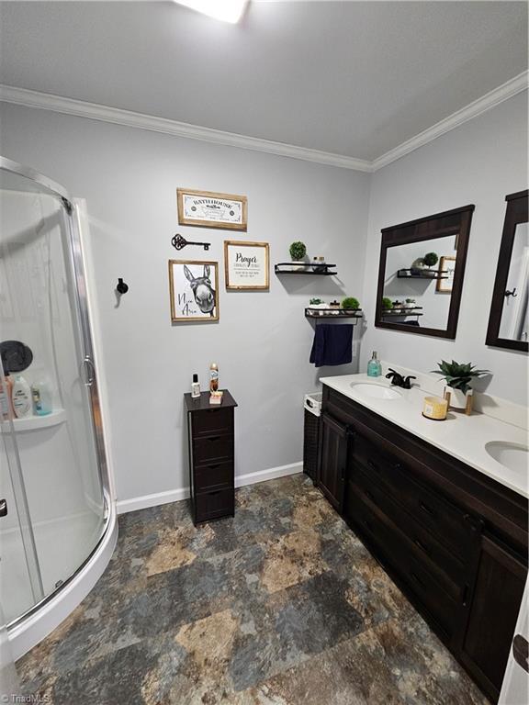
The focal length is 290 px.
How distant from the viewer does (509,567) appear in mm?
1038

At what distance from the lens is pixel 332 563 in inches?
68.6

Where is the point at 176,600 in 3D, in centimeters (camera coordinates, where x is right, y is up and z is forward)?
(-46, -129, 153)

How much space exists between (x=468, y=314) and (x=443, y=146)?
3.45 ft

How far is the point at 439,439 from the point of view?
134cm

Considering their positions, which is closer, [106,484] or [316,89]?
[316,89]

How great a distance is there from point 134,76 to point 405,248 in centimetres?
188

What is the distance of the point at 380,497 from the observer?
1.69m

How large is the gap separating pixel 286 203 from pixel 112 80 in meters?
1.19

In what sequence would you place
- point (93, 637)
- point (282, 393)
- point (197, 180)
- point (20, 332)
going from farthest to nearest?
1. point (282, 393)
2. point (197, 180)
3. point (20, 332)
4. point (93, 637)

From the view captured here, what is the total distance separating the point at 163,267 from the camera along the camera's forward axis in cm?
196

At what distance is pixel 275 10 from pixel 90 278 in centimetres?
156

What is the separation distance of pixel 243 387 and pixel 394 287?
1.38m

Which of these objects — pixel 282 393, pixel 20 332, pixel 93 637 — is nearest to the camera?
pixel 93 637

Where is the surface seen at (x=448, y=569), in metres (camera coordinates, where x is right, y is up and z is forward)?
(0.81, -0.96, 1.29)

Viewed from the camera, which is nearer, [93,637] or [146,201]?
[93,637]

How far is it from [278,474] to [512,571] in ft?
5.65

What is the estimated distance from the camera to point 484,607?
1.13 metres

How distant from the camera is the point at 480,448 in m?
1.28

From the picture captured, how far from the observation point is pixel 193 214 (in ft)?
6.40

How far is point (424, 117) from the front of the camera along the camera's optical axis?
1723 millimetres

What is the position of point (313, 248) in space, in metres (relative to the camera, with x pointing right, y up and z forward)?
(0.39, 0.82, 2.30)

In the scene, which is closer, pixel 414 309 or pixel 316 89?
pixel 316 89
